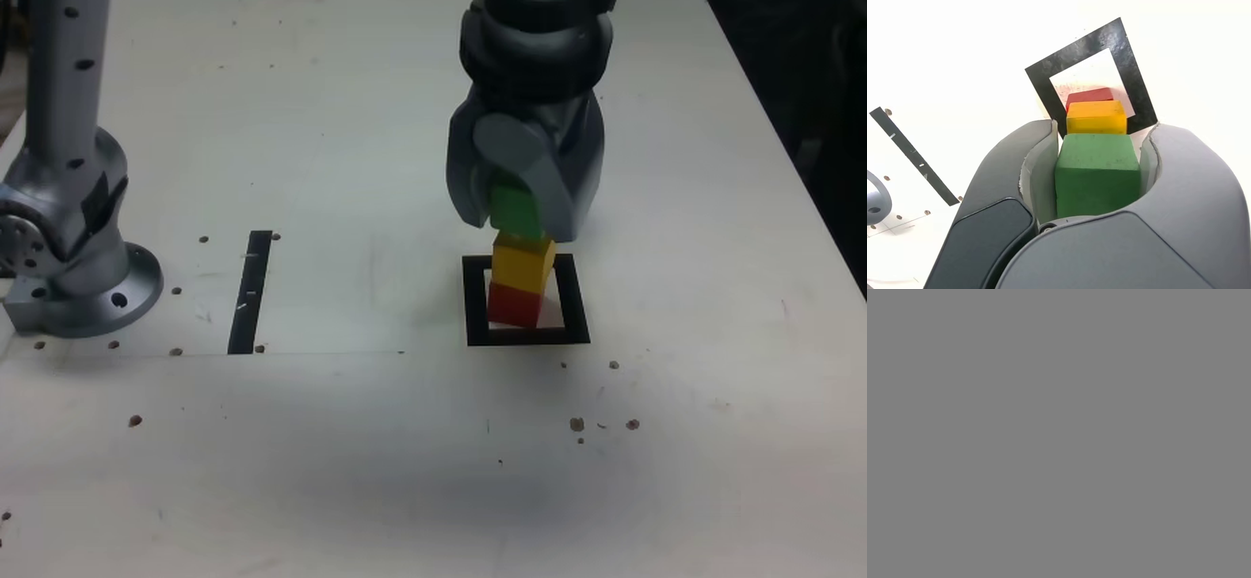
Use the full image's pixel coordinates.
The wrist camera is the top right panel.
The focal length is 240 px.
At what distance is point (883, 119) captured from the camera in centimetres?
27.3

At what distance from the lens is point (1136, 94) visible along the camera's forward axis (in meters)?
0.230

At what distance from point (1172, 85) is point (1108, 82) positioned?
6.1cm

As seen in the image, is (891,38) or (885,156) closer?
(891,38)

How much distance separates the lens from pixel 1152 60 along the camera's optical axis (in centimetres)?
21.6

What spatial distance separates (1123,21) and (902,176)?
1.053 ft

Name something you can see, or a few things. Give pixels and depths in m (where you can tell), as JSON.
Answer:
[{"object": "red cube", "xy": [1088, 96], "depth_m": 0.220}, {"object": "green cube", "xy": [1096, 173]}, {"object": "yellow cube", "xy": [1096, 117]}]

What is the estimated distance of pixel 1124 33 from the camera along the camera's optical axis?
0.683 feet

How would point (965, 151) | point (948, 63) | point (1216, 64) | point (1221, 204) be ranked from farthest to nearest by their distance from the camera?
1. point (965, 151)
2. point (948, 63)
3. point (1216, 64)
4. point (1221, 204)

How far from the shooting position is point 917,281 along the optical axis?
416mm

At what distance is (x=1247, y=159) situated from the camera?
0.249 m

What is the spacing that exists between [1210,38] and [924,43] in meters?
0.265

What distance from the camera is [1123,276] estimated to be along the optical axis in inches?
1.93

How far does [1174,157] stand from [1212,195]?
0.055 feet

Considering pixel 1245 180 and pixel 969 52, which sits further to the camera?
pixel 1245 180

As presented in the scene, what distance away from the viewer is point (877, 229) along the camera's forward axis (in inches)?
14.27

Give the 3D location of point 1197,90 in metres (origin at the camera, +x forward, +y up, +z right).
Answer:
(0.223, 0.050, 0.131)

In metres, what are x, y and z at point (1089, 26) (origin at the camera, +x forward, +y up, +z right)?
(0.208, 0.104, 0.027)
